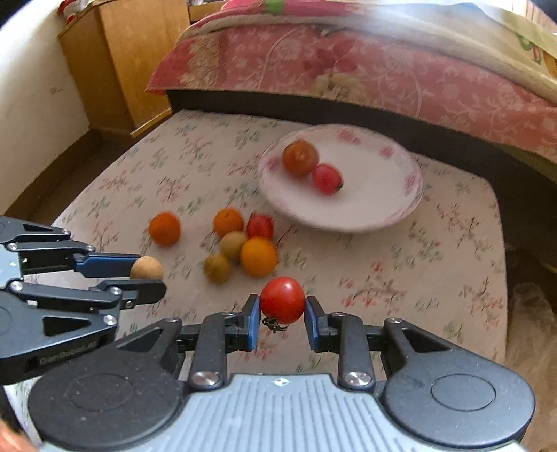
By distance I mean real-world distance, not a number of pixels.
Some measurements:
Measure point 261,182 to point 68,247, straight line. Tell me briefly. 0.190 meters
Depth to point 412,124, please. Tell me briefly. I'd say 0.297 meters.
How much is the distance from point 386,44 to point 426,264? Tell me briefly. It comes to 0.283 meters.
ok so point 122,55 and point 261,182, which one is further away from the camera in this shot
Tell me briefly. Point 122,55 is farther.
